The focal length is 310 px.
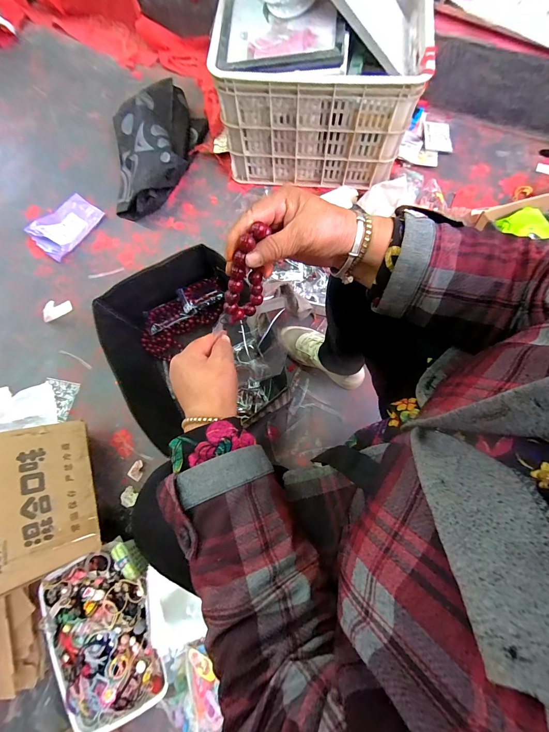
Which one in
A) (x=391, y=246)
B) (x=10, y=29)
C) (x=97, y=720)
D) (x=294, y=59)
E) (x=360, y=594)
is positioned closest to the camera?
(x=360, y=594)

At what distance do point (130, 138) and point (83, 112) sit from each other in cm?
37.3

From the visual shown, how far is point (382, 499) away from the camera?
0.748 feet

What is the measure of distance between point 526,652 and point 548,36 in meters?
1.393

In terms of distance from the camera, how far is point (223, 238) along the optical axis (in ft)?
3.033

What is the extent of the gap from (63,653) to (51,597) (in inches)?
3.84

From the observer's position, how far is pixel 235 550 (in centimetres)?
24.5

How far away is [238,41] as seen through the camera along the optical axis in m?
0.719

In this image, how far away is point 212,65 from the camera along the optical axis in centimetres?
70.0

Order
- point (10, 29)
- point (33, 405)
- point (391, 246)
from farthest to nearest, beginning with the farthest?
1. point (10, 29)
2. point (33, 405)
3. point (391, 246)

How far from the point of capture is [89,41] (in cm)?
120.4

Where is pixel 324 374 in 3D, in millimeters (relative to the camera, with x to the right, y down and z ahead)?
(132, 21, 807)

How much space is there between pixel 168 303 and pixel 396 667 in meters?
0.831

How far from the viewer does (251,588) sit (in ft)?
0.752

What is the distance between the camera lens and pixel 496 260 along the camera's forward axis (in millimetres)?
283

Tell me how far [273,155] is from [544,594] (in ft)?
3.375

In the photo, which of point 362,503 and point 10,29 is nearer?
point 362,503

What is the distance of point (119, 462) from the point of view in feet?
2.531

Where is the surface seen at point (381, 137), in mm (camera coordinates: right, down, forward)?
(280, -599, 800)

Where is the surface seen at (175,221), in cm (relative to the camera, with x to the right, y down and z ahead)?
(-31.0, -45.2, 95.6)

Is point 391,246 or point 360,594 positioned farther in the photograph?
point 391,246

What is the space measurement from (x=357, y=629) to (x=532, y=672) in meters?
0.107

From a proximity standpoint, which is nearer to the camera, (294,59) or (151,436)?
(151,436)
